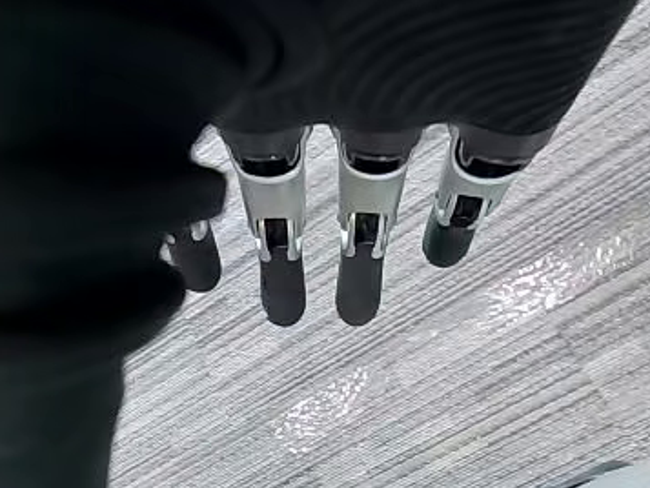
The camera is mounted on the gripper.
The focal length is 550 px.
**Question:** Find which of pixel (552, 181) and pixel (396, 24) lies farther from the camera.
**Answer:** pixel (552, 181)

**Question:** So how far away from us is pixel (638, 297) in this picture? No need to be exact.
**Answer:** approximately 530mm

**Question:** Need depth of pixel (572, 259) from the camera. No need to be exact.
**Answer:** approximately 560mm

